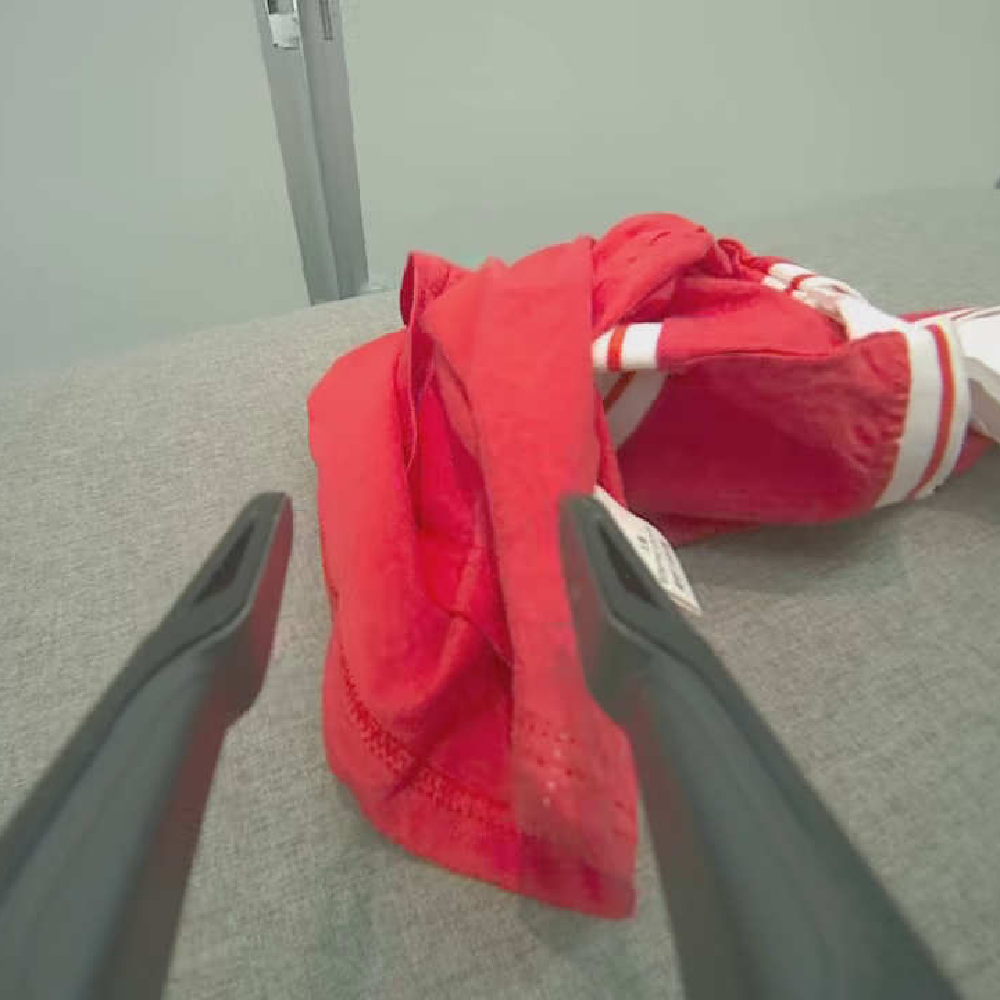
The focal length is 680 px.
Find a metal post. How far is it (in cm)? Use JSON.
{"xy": [314, 140], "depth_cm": 62.7}
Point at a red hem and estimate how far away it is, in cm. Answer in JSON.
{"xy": [474, 752], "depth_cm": 15.6}
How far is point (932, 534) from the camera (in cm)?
20.5
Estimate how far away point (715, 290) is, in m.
0.20
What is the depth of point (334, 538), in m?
0.19
